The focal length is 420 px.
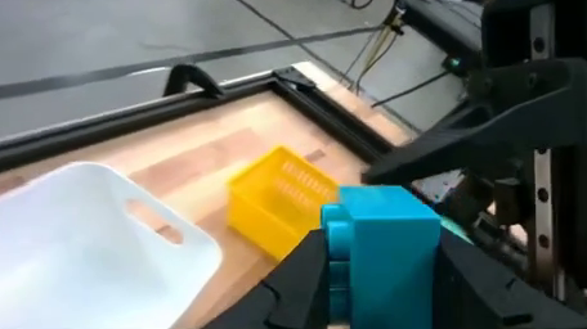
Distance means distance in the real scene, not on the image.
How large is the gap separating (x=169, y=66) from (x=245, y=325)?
2.571 meters

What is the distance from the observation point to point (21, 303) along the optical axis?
31.9 centimetres

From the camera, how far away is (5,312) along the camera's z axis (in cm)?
31.1

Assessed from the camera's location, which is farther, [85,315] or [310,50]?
[310,50]

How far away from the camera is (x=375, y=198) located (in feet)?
0.339

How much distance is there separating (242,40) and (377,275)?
3176 mm

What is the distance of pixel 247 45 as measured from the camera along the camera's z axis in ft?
10.075

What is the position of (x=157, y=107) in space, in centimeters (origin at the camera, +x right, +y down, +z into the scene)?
(-16.8, -7.1, 54.1)

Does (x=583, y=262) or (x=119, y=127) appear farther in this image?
(x=119, y=127)

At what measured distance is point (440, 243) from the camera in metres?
0.088

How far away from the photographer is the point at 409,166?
0.455 ft

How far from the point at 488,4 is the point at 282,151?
1.132 feet

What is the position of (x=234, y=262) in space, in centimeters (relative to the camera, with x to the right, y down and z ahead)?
(-5.7, 9.8, 42.1)

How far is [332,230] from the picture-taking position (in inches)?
3.57

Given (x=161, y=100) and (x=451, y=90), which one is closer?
(x=161, y=100)

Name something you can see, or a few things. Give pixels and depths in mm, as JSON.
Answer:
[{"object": "blue block", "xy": [382, 264], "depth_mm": 86}]

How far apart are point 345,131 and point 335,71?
2.753 meters

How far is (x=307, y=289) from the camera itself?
0.233 feet
